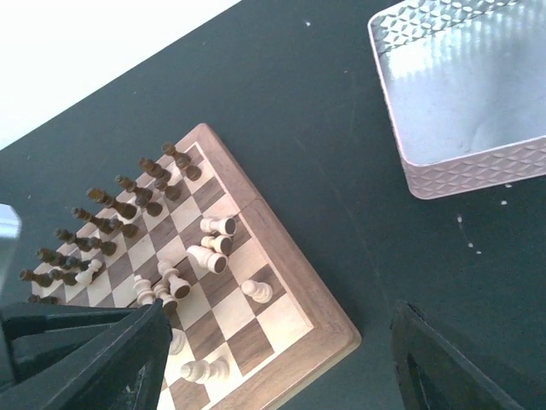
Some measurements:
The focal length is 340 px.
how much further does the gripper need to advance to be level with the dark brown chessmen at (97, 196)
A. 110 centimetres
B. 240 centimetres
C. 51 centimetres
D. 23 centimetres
D
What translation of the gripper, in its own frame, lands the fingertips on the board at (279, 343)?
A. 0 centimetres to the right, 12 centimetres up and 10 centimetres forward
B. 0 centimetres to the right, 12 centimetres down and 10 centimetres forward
B
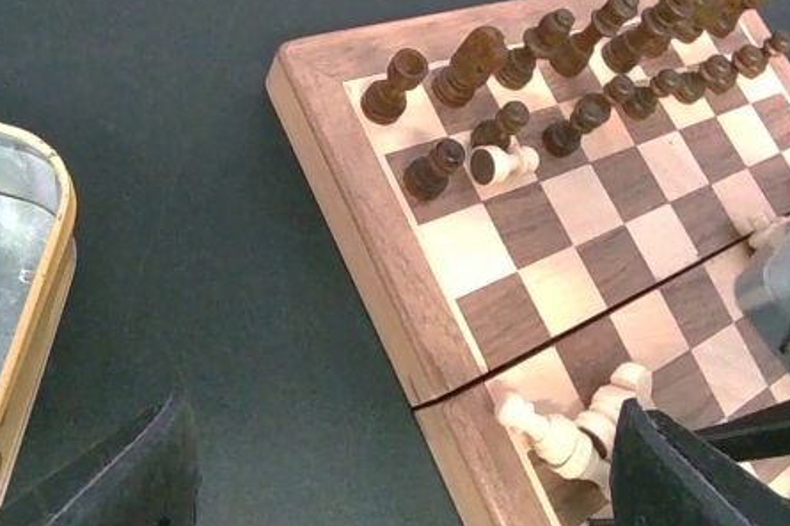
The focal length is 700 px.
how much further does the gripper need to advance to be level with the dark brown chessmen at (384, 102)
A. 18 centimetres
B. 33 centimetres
A
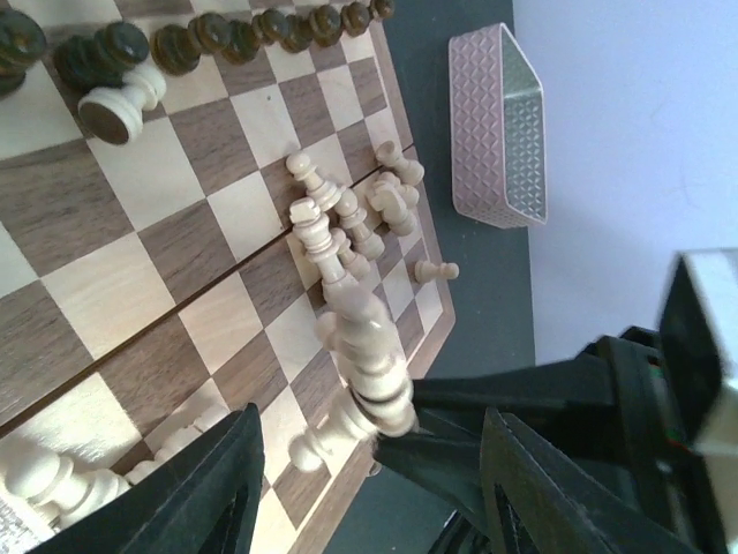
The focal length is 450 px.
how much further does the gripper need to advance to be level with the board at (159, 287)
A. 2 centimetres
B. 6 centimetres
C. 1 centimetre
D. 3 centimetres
B
